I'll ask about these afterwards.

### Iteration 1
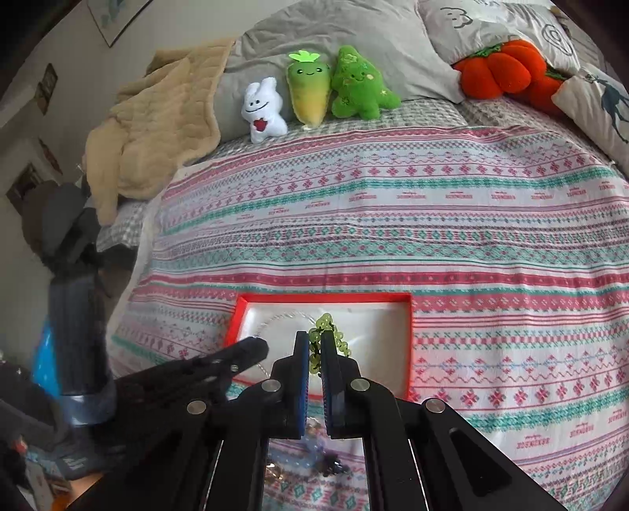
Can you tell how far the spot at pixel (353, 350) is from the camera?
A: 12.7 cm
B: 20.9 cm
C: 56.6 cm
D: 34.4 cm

B


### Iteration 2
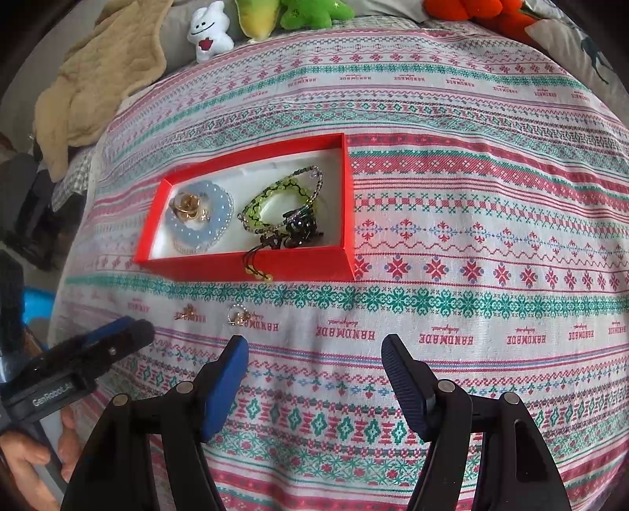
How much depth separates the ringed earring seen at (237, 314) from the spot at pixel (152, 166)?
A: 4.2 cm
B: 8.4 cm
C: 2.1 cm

B

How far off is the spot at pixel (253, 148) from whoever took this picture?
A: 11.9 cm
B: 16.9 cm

B

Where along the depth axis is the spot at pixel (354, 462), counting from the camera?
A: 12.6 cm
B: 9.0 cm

A

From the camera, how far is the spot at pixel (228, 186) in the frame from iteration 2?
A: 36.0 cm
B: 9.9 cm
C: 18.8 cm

C

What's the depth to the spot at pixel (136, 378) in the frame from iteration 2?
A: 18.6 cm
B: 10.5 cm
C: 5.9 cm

A

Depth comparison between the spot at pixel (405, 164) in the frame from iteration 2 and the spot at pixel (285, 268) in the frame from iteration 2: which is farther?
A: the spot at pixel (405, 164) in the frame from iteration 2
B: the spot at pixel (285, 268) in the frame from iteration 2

A

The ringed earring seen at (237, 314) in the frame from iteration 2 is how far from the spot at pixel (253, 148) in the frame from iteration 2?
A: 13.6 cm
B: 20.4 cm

A

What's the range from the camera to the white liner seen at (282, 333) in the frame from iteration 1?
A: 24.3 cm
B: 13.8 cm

A

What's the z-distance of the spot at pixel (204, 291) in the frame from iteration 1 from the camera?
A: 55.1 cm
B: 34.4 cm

B

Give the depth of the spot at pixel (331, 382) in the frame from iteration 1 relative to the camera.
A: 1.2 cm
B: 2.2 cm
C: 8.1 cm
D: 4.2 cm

C

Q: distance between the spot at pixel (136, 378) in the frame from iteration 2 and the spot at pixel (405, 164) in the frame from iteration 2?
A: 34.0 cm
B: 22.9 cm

A

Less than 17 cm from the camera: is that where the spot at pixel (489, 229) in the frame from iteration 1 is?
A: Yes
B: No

B

